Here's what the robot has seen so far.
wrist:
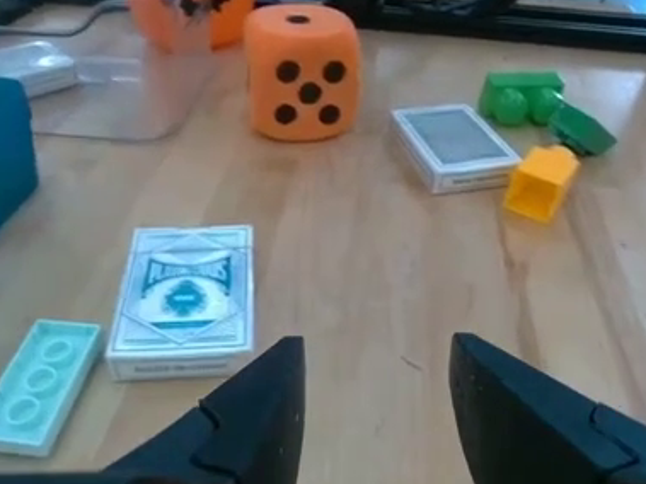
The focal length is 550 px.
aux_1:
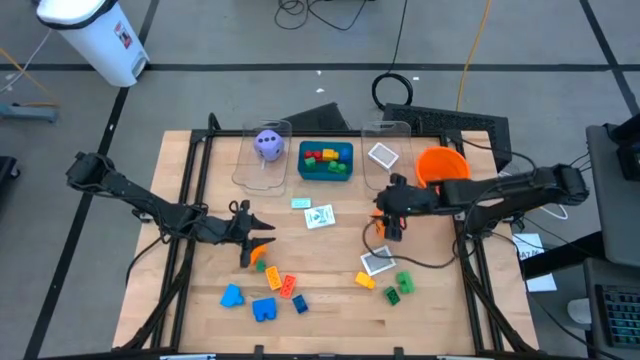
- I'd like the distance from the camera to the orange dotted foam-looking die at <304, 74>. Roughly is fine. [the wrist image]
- Approximately 39 cm.
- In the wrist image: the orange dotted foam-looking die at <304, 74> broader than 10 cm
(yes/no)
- No.
